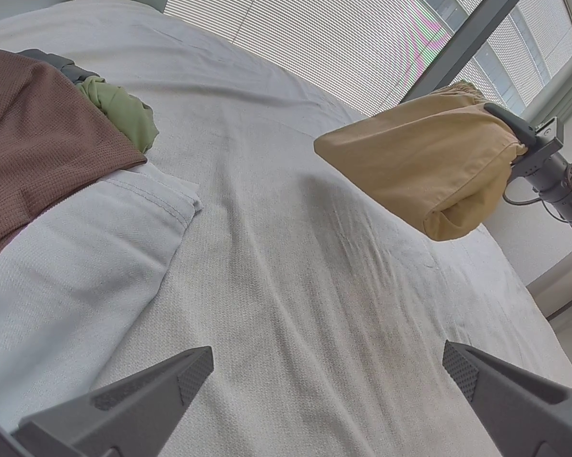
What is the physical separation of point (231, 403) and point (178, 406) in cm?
10.1

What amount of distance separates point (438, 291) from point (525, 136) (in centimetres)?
28.0

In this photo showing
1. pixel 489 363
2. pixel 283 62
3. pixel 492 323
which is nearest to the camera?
pixel 489 363

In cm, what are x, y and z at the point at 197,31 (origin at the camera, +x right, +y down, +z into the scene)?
(-33.9, -69.4, 73.5)

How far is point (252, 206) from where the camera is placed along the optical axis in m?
0.298

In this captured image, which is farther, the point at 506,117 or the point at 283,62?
the point at 283,62

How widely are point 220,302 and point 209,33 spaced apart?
40.12 inches

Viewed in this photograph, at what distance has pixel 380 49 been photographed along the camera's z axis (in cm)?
102.8

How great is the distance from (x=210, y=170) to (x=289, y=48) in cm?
104.0

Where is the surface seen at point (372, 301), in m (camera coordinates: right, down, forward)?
(0.106, 0.091, 0.290)

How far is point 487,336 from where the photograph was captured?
1.153 feet

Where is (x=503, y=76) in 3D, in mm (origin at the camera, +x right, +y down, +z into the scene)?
(1300, -949, 1020)

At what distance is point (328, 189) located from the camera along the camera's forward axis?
0.412 m

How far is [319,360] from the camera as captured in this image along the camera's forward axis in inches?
8.21

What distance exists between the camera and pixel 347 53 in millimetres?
1044

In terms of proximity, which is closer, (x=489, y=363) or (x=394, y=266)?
(x=489, y=363)

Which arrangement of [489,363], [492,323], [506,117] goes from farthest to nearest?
[492,323] > [506,117] > [489,363]

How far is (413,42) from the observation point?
1.000 metres

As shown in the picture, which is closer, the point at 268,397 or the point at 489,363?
the point at 489,363

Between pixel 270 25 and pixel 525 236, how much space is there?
2.063m

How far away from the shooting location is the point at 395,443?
0.564ft

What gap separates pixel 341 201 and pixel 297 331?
9.74 inches

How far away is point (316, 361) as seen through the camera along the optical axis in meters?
0.205
